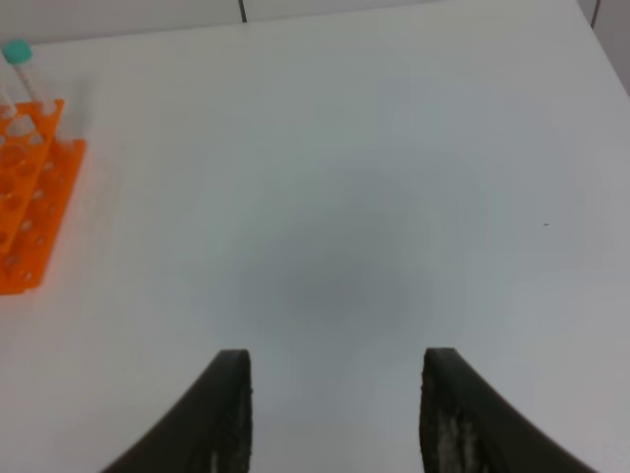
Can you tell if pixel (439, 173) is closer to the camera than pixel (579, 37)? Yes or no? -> yes
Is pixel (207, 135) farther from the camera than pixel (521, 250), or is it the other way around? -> pixel (207, 135)
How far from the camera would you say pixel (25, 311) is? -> approx. 18.1 inches
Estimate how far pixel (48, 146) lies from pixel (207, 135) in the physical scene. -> approx. 5.5 inches
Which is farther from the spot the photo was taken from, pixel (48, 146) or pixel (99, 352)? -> pixel (48, 146)
